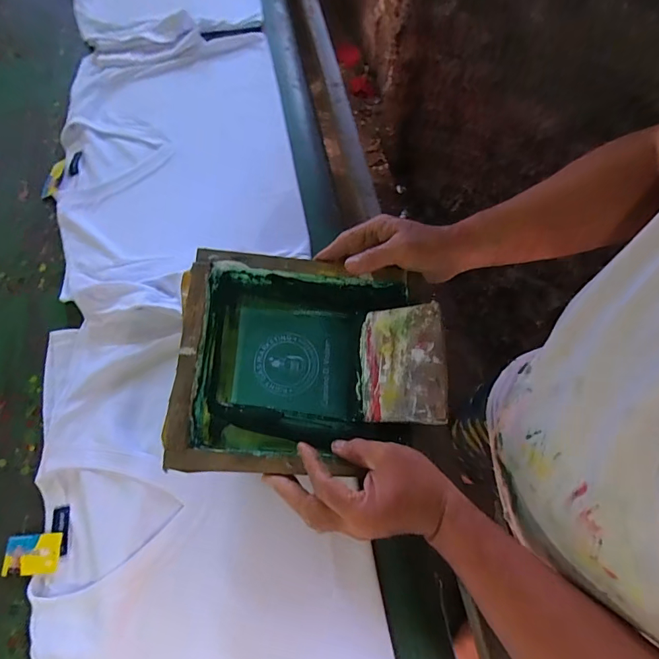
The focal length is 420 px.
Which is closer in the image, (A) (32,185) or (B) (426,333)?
(B) (426,333)

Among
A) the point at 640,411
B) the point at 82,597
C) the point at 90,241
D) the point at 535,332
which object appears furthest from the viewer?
the point at 535,332

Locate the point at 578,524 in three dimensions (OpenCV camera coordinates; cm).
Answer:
(19.6, 15.4, 33.2)

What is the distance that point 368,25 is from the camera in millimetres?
1953

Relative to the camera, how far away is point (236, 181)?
0.670m

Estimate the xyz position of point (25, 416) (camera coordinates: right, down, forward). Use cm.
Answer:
(-37.9, 10.8, 52.5)

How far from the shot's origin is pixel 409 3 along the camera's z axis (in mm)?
1289

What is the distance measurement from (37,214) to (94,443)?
0.379m

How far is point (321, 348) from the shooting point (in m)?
0.498

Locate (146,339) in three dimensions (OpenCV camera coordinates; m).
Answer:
(-0.242, 0.013, 0.557)

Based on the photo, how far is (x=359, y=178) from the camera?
26.57 inches

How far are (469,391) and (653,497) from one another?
42.91 inches

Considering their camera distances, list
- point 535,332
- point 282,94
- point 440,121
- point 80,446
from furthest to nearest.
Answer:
point 440,121 → point 535,332 → point 282,94 → point 80,446

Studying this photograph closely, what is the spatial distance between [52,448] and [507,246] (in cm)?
55.4

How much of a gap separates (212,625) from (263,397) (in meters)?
0.244

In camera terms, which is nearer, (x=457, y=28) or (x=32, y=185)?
(x=32, y=185)

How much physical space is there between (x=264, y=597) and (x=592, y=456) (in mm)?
367

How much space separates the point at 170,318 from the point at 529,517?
470 mm

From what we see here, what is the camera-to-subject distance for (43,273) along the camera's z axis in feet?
1.965

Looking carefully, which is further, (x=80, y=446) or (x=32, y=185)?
(x=32, y=185)

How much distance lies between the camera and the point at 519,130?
0.982m

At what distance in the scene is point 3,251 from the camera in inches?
24.10

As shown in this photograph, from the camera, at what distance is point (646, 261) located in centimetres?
28.2
